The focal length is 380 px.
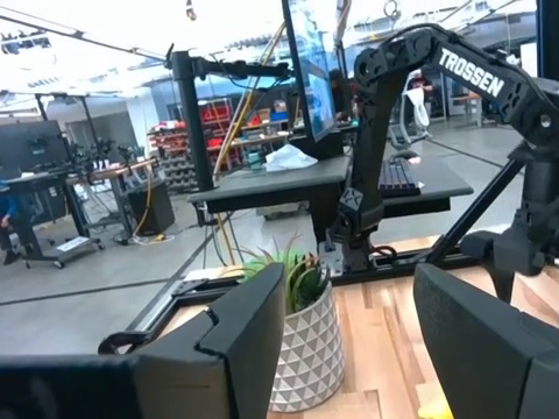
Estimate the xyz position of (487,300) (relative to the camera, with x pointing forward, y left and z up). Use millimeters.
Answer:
(75, -44, -19)

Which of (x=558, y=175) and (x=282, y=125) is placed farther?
(x=282, y=125)

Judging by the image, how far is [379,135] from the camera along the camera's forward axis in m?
0.59

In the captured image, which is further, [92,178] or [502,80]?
[92,178]

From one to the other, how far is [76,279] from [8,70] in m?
2.74

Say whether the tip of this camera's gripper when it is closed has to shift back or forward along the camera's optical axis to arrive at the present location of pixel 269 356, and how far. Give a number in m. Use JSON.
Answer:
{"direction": "back", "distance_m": 0.023}

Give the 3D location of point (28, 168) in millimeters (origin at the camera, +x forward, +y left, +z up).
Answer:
(4229, 2628, 435)

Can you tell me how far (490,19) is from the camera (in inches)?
166.41

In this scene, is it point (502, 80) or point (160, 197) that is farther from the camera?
point (160, 197)

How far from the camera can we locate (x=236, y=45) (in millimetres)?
4359

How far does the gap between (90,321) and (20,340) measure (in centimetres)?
43.8

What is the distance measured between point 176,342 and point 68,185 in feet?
15.38

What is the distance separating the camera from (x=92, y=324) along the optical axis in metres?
2.72

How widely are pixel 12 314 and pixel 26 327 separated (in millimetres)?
410

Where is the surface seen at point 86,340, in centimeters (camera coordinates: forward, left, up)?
(252.2, 122.4, -84.0)

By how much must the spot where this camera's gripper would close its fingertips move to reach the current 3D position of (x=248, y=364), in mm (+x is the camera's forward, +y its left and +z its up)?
(-39, 27, -8)

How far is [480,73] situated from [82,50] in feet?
17.26

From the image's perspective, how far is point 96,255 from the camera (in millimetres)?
4280

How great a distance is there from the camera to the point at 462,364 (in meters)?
0.07

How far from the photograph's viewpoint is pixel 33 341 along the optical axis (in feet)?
8.73

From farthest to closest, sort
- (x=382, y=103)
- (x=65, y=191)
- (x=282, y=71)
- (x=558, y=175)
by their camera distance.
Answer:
(x=65, y=191)
(x=282, y=71)
(x=382, y=103)
(x=558, y=175)

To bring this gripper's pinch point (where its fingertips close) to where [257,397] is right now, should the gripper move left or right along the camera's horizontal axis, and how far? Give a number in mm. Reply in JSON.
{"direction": "left", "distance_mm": 25}

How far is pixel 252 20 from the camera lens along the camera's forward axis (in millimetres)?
4234

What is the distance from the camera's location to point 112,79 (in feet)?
15.85

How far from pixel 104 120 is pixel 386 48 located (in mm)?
5032

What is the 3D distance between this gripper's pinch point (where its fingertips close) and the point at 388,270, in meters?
0.61

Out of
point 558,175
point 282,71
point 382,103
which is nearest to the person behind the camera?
point 558,175
